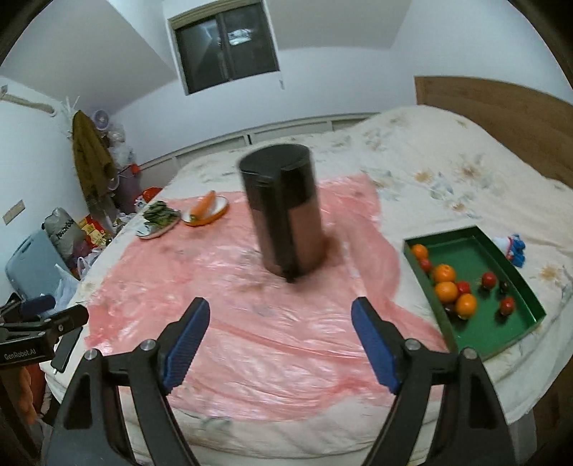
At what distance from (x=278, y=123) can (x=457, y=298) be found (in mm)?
2072

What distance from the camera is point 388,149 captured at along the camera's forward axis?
0.841m

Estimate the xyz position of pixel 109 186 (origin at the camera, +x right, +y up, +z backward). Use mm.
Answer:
(-1645, 514, -1588)

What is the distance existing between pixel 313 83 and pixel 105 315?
2.217 m

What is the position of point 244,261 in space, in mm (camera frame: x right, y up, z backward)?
(-82, -48, -491)

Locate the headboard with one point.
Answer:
[501, 108]

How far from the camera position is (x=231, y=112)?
1824 mm

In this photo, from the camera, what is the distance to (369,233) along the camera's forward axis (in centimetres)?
40.4

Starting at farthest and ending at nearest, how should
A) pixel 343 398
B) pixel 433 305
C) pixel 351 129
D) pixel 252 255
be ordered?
pixel 351 129
pixel 252 255
pixel 433 305
pixel 343 398

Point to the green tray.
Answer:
[526, 287]

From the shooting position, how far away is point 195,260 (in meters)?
0.519

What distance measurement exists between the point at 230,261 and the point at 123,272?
0.358m

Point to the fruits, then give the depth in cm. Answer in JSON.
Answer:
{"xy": [451, 287], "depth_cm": 27.3}

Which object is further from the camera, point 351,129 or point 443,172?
point 351,129

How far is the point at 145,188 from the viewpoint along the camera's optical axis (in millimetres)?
2190

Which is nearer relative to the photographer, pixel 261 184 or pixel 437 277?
pixel 261 184

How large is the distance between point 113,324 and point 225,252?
0.339 meters

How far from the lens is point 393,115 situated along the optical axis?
0.984 m

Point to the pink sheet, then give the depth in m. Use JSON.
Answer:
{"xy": [251, 323], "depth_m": 0.339}

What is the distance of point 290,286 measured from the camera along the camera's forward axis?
1.357ft

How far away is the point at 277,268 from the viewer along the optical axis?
0.447 m
